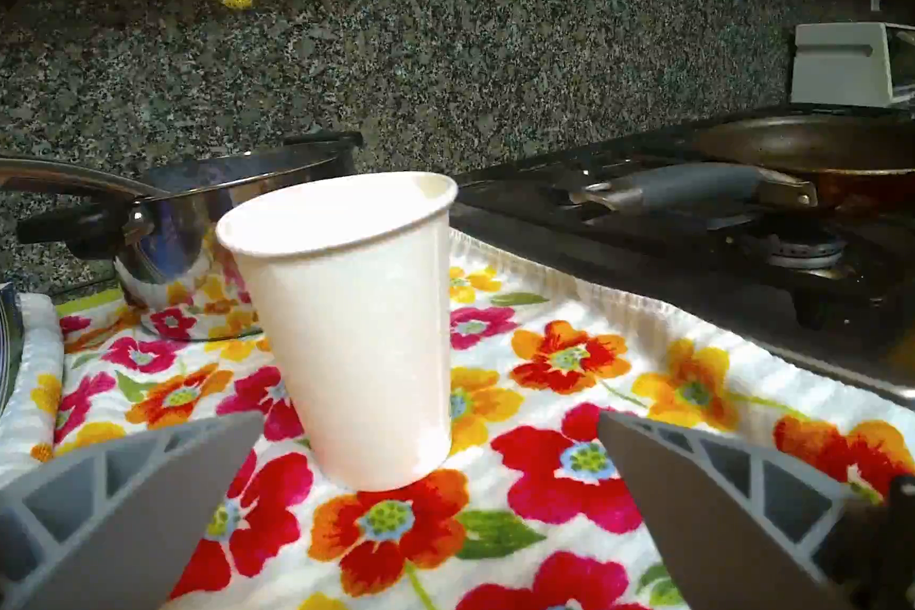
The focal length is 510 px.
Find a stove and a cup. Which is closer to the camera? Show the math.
Stove: at (869, 301), depth: about 22.2 cm
Cup: at (341, 261), depth: about 14.8 cm
Compare the depths: 14.8 < 22.2
Closer to the camera: cup
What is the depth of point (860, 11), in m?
1.150
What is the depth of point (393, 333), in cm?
16.4
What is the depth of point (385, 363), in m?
0.167
